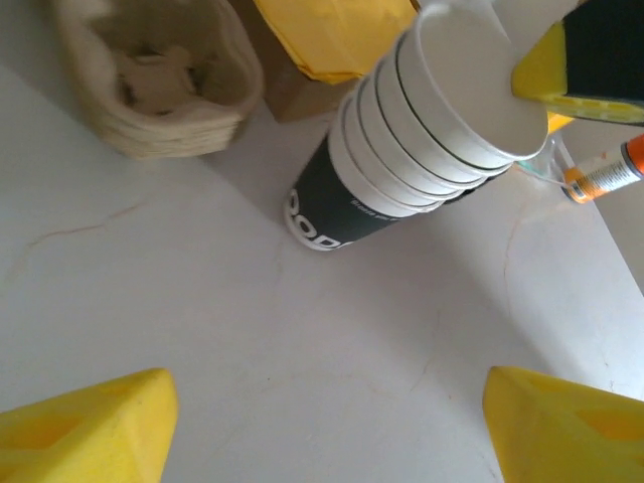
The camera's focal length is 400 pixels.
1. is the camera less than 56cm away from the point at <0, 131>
Yes
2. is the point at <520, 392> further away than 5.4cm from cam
Yes
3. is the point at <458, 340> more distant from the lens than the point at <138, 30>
Yes
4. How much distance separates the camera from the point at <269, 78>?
~33.2cm
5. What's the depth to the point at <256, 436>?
~25.6cm
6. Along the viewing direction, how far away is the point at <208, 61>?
~26.4cm
